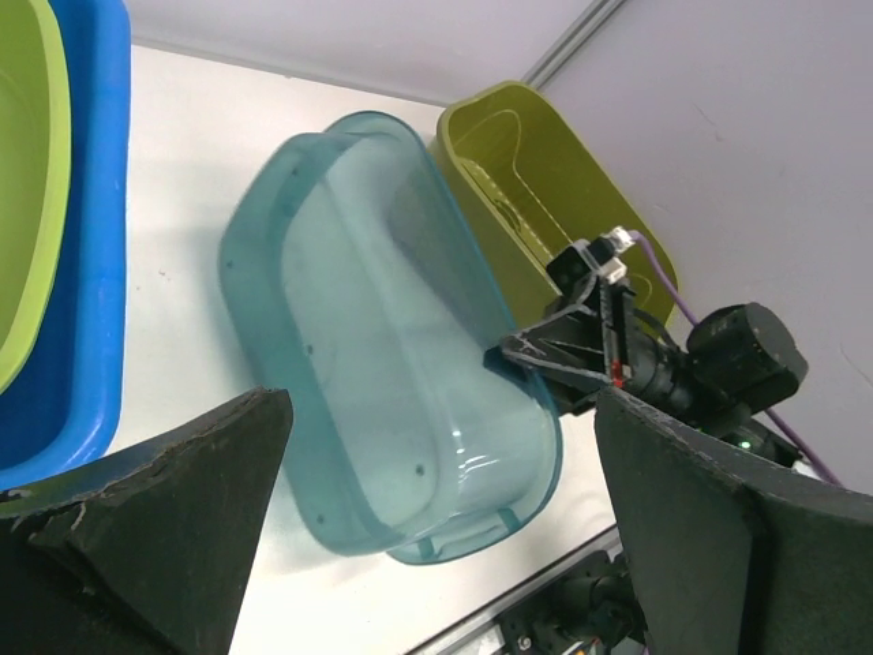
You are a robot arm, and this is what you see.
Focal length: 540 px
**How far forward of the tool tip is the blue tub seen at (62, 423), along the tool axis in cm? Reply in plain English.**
The blue tub is 3.0 cm ahead.

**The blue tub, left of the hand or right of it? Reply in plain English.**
Easy: left.

